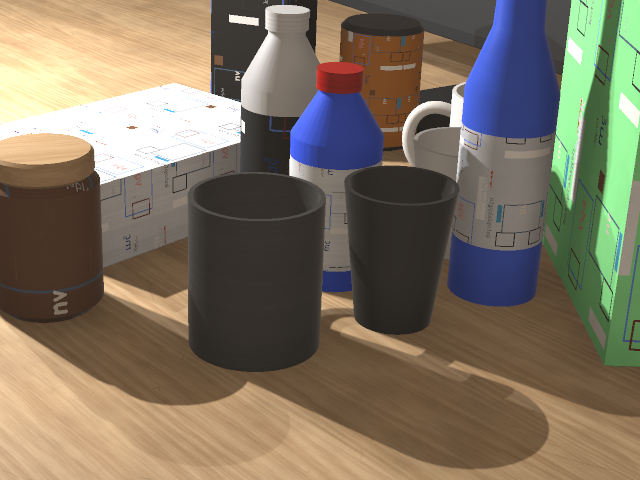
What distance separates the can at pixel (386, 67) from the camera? It's roughly 39.9 in from the lens.
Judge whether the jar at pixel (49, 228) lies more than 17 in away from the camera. Yes
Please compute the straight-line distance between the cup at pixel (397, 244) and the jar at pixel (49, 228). It comes to 8.1 in.
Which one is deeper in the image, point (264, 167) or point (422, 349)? Point (264, 167) sits farther back.
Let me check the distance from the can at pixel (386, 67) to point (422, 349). My estimate is 14.9 in.
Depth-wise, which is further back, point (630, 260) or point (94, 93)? It would be point (94, 93).
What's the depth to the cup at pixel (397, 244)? Roughly 27.1 in.
